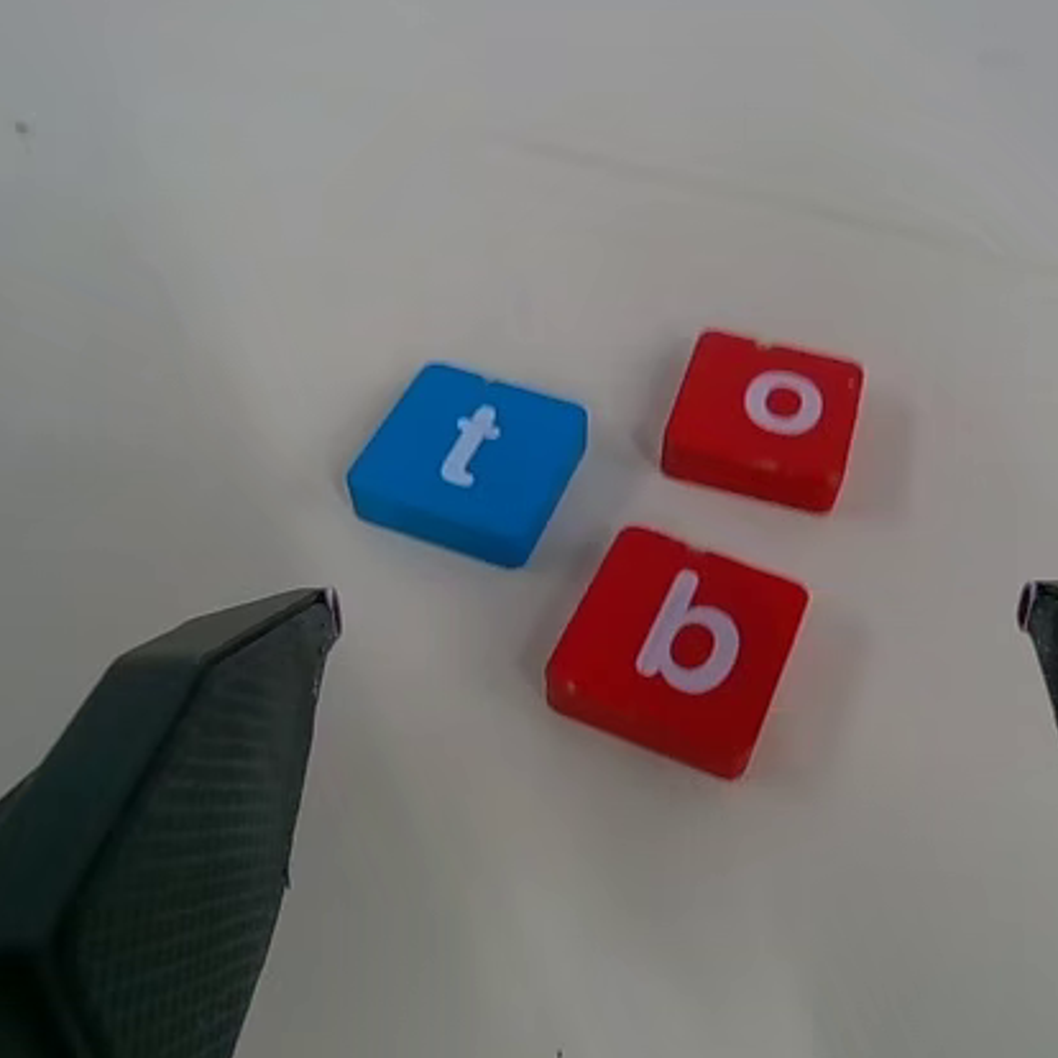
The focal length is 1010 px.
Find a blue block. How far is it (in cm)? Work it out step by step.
Location: (471, 463)
Endpoints: (375, 430), (560, 492)
Apparent size = sqrt((560 - 375)^2 + (492 - 430)^2) = 195 px
True size: about 3.2 cm
Depth = focal length * true size / apparent size = 1010 * 3.2 / 195 = 16.6 cm
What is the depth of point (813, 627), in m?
0.154
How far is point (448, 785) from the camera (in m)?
0.137
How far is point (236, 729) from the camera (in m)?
0.078
